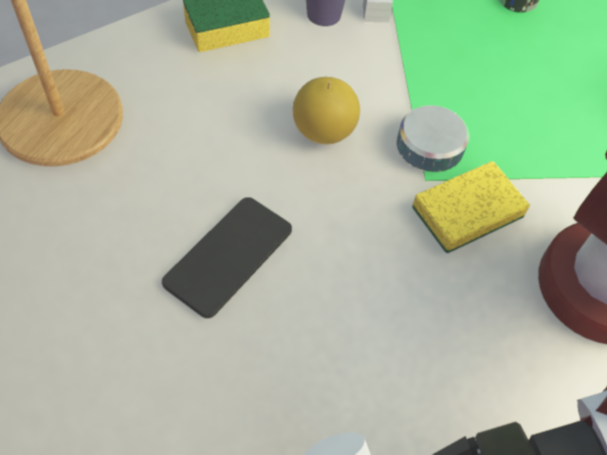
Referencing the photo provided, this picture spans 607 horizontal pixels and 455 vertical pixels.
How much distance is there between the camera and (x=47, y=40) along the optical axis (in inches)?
83.79

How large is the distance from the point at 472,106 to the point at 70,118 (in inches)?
20.13

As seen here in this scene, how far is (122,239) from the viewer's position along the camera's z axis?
2.600 feet

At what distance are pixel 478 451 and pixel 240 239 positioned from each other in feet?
1.235

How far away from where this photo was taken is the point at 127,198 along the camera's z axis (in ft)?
2.700

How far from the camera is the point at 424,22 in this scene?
1009 millimetres

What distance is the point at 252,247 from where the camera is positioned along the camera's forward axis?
0.785 meters

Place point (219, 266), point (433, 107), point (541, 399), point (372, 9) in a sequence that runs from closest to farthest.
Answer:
point (541, 399) → point (219, 266) → point (433, 107) → point (372, 9)

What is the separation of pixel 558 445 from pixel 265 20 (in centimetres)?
67.9

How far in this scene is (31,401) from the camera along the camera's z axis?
688 millimetres

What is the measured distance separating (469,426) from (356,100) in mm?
391

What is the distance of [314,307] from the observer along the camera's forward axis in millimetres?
757

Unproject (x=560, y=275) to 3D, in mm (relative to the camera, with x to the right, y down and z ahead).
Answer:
(275, 51, 753)

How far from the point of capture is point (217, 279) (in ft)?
2.498

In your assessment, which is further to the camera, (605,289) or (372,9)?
(372,9)

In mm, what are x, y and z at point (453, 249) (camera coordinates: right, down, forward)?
(170, 25, 797)

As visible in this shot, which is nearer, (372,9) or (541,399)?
(541,399)

